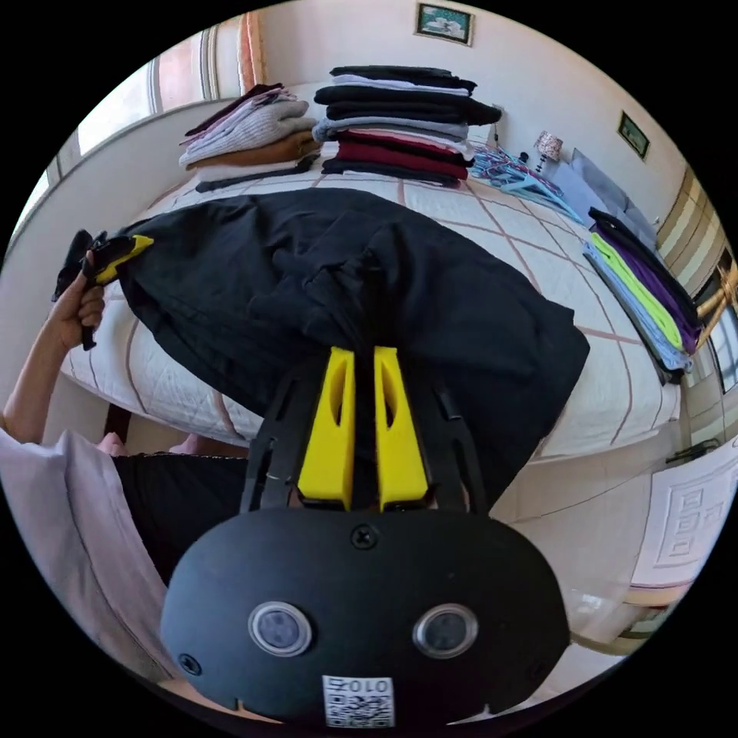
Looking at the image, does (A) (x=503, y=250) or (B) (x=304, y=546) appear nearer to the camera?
(B) (x=304, y=546)

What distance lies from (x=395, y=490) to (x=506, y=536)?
3.6cm

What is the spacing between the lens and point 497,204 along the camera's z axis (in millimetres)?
368

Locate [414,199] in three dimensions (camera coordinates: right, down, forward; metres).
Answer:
(0.085, -0.333, 0.321)

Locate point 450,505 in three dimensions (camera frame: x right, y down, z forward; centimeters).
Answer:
(2.4, 3.9, 5.7)

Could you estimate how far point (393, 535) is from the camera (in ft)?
0.148

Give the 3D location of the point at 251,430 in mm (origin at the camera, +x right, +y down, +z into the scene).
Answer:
(-126, 57, 208)

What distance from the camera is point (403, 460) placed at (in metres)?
0.069

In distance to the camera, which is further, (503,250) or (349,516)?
(503,250)

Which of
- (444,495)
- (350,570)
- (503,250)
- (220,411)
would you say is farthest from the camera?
(503,250)

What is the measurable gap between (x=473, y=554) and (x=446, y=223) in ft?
1.280

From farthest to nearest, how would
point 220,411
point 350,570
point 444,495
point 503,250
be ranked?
1. point 503,250
2. point 220,411
3. point 444,495
4. point 350,570

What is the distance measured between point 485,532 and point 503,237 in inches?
16.64

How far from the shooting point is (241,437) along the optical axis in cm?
22.3

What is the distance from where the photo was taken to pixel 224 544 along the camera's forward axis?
3.9 centimetres

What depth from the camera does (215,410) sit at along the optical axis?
198 mm

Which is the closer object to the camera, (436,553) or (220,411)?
(436,553)

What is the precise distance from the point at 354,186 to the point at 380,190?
0.181 feet

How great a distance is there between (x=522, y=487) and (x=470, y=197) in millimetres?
973

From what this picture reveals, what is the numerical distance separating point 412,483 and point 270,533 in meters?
0.044

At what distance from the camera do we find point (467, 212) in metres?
0.316

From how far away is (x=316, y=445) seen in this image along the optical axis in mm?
71

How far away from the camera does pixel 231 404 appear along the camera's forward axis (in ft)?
0.636
